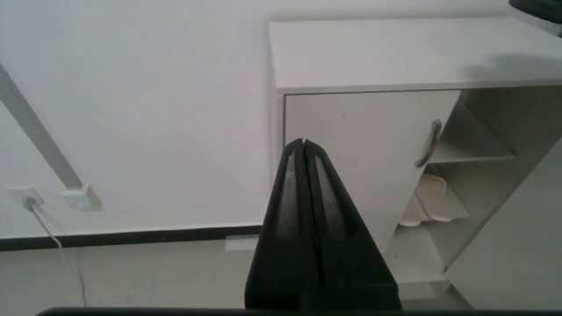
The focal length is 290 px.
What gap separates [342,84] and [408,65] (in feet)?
0.385

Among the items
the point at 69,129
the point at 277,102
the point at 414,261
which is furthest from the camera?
the point at 414,261

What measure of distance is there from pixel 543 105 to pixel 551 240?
26.1 centimetres

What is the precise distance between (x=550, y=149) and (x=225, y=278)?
2.978 feet

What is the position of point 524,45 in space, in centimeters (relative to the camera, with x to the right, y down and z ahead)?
(40.4, -19.2, 46.9)

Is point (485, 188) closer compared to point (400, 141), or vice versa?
point (400, 141)

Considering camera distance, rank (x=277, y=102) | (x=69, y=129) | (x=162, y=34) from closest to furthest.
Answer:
(x=277, y=102)
(x=162, y=34)
(x=69, y=129)

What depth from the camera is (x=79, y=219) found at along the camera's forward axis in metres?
0.934

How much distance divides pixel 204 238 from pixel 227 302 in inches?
9.58

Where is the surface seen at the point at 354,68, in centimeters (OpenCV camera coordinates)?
(10.1, -12.4, 38.5)

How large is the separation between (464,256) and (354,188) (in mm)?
474

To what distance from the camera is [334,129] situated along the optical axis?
398 millimetres

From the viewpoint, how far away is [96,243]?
1018mm

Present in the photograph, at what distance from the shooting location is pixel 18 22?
1.749ft

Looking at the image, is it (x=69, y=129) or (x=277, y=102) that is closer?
(x=277, y=102)

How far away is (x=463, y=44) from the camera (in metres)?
0.464

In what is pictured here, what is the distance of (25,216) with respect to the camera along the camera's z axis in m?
0.911

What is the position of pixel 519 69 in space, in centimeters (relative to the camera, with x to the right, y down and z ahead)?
(33.7, -12.9, 40.0)

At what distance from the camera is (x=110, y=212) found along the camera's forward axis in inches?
36.23

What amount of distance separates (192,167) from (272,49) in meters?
0.478

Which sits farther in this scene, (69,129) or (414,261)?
(414,261)

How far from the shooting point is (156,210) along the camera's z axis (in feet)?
3.044

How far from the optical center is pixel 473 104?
71.1 cm
